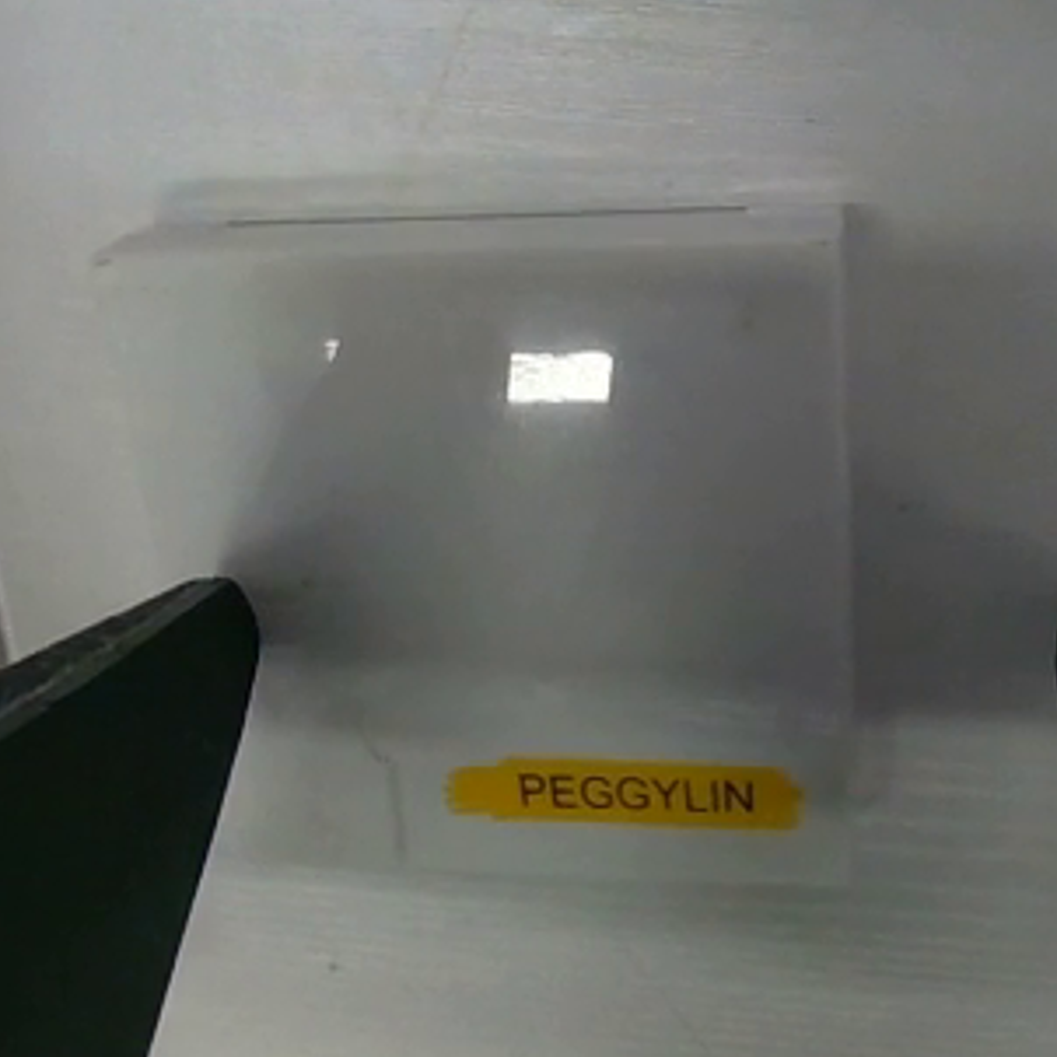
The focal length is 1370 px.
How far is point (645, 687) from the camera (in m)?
0.149
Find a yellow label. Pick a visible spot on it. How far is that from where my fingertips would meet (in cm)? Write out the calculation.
Where the fingertips would meet: at (656, 608), depth ≈ 14.9 cm
Yellow label: at (530, 789), depth ≈ 15.7 cm
Forward = object depth - fingertip depth = 15.7 - 14.9 = 0.8 cm
Right of the fingertips ≈ -1.5 cm
Down from the fingertips ≈ 2.2 cm
Total distance = √(forward² + right² + down²) = √(0.8² + (-1.5)² + 2.2²) = 2.8 cm
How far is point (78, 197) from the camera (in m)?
0.146
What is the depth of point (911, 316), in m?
0.140
